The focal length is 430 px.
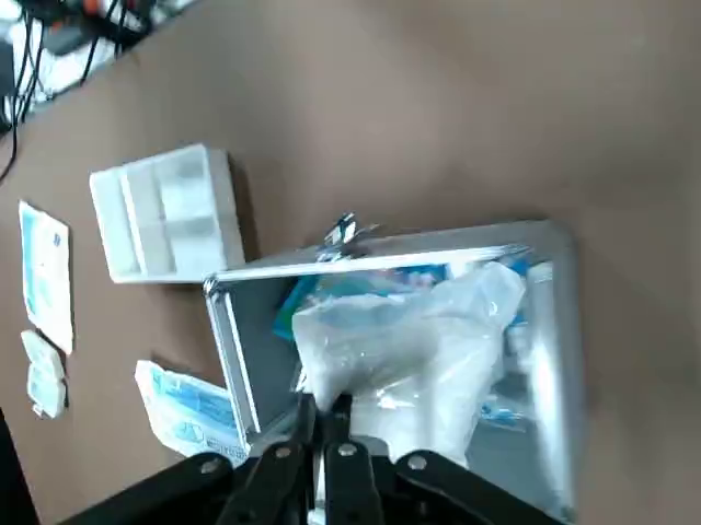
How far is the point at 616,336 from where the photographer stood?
0.299 m

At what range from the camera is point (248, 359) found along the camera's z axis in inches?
13.99

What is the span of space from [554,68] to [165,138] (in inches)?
16.64

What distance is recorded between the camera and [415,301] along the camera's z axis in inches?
6.36

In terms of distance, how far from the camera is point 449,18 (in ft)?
1.024

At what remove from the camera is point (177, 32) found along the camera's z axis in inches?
18.08

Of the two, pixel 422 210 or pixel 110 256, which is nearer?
pixel 422 210

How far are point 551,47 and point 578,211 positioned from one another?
0.112 m

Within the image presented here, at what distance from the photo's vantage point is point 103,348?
27.42 inches

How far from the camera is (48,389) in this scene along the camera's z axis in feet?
2.679

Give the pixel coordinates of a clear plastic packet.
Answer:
(410, 339)

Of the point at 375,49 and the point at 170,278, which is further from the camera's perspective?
the point at 170,278

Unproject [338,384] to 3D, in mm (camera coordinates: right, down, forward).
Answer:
(-4, 41, 146)

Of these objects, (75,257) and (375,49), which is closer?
(375,49)

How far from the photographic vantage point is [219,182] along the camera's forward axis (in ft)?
1.457

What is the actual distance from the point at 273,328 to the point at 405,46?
10.28 inches

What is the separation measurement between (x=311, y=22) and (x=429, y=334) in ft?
1.086

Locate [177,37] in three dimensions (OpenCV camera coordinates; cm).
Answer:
(-19.0, -24.9, 46.1)
